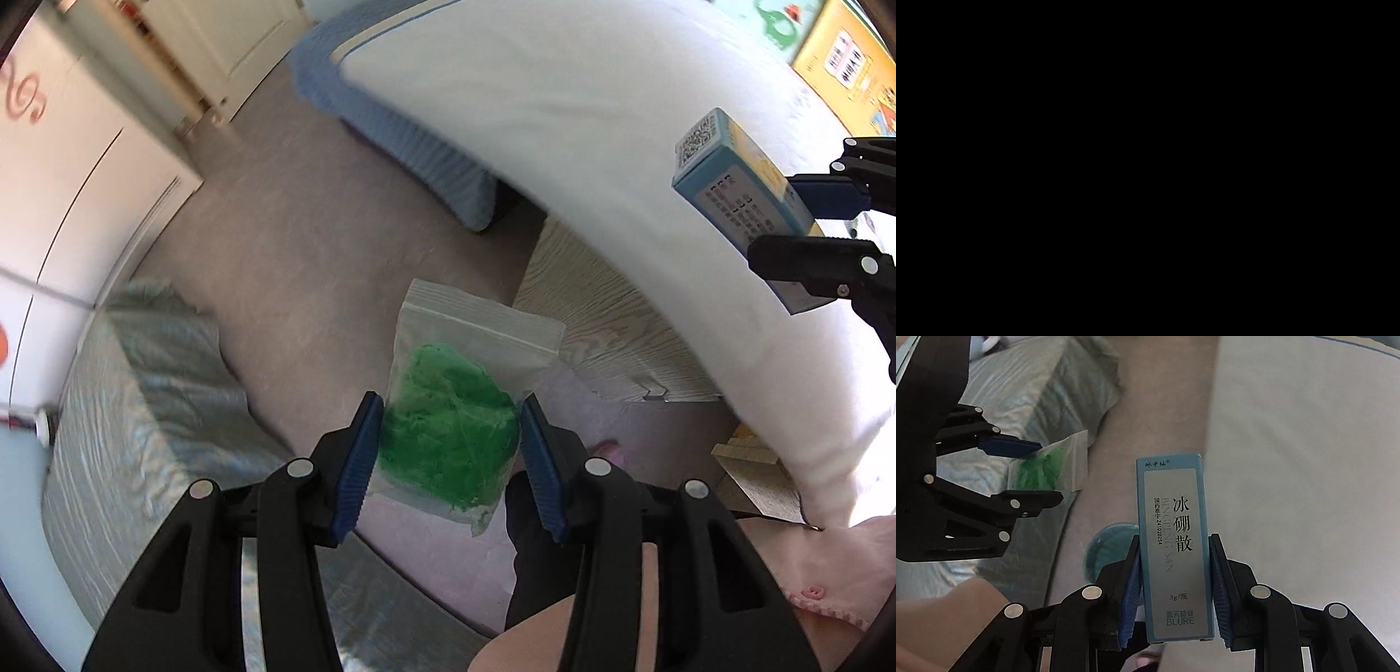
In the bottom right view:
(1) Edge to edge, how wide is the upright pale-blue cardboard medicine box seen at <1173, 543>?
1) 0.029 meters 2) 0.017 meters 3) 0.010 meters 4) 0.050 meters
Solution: 1
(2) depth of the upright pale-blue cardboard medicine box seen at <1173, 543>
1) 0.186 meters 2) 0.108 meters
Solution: 2
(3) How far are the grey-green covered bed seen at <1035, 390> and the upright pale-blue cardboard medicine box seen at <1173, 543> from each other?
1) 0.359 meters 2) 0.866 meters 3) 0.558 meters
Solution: 2
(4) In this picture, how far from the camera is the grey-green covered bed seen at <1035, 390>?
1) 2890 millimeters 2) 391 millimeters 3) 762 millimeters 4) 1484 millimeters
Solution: 3
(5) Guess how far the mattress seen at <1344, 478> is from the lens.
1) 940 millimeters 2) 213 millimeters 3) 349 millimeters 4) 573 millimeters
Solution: 2
